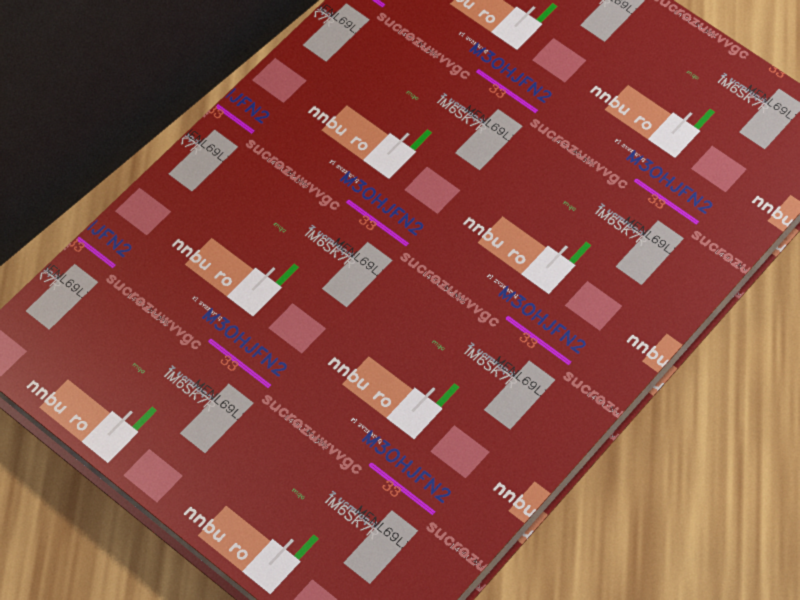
Distance of the spot at (550,442) from the lens? Reply in plain English.
58.5 cm.
What depth does the camera see the spot at (262,315) at? Reply in plain English.
Looks like 60.2 cm.
Please tell me the depth of the spot at (118,91) as seen from the camera. Reply in plain English.
Roughly 61.3 cm.
Give me the range from the camera to the spot at (197,96). Reply in plain English.
Depth: 64.7 cm.
